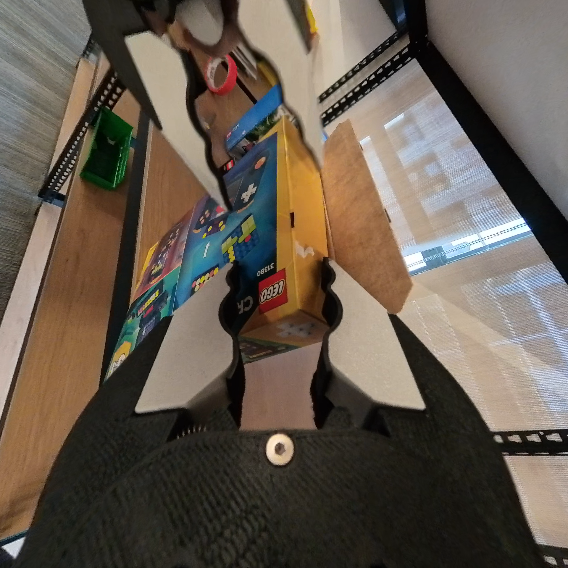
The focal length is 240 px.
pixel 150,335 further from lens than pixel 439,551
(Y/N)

Y

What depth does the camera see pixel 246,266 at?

14.9 cm

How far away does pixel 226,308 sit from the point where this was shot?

9.9 cm

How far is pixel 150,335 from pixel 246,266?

7.5 cm

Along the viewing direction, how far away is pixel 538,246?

54.3 cm

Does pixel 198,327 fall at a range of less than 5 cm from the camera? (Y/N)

N

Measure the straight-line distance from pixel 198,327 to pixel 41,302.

80.5 cm

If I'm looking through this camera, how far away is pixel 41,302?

62.2 cm

